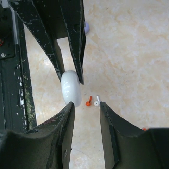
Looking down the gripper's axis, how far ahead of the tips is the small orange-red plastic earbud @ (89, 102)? That'd be 6.1 inches.
